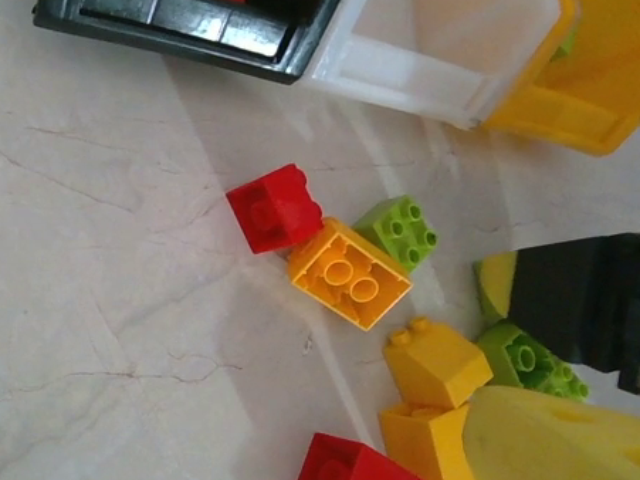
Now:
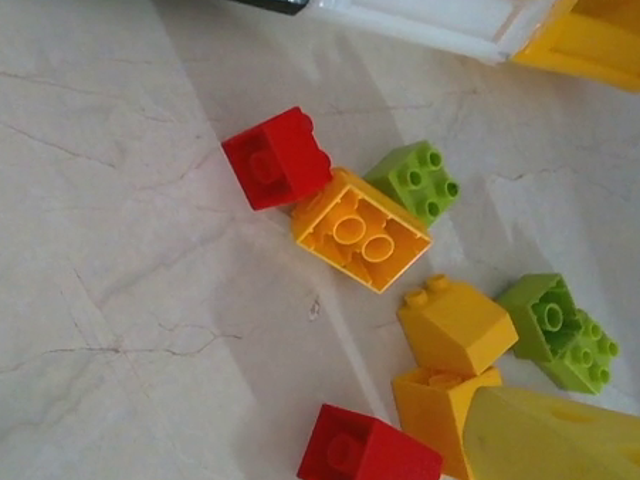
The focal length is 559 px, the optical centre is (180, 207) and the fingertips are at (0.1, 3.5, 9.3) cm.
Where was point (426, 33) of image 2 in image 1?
[405, 101]
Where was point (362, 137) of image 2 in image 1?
[351, 190]
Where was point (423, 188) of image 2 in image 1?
[405, 237]
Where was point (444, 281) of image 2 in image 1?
[425, 322]
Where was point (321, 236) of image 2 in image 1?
[313, 278]
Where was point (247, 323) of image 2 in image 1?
[247, 355]
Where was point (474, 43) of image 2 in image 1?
[448, 110]
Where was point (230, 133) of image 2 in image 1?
[233, 185]
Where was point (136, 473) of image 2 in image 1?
out of view
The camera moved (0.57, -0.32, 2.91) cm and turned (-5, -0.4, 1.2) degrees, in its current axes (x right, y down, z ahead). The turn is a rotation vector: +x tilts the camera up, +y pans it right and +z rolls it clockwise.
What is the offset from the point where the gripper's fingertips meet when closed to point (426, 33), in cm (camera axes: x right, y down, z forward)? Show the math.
In image 1: (405, 101)
Lens distortion: small, but there's too little parallax to triangulate reliably
Estimated depth ≈ 24.3 cm
Right of the camera = (x - centre x) · depth / focal length = (426 - 180) · 24.3 / 559 = 10.7 cm
Down from the camera = (y - centre y) · depth / focal length = (33 - 207) · 24.3 / 559 = -7.6 cm
Offset = (right, down, depth) - fingertips = (10.7, -7.6, 24.3) - (0.1, 3.5, 9.3) = (10.6, -11.1, 15.0) cm
Between the fingers? no
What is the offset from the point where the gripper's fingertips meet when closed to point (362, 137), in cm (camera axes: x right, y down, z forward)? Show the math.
In image 1: (351, 190)
Lens distortion: small
Corrected for the turn = (351, 190) rotated by (5, 0.4, -1.2) degrees = (356, 137)
Disparity in x = 356 - 362 = -6 px, too small to triangulate
Estimated depth ≈ 26.2 cm
Right of the camera = (x - centre x) · depth / focal length = (362 - 180) · 26.2 / 559 = 8.5 cm
Down from the camera = (y - centre y) · depth / focal length = (137 - 207) · 26.2 / 559 = -3.3 cm
Offset = (right, down, depth) - fingertips = (8.5, -3.3, 26.2) - (0.1, 3.5, 9.3) = (8.4, -6.8, 16.9) cm
Between the fingers? no
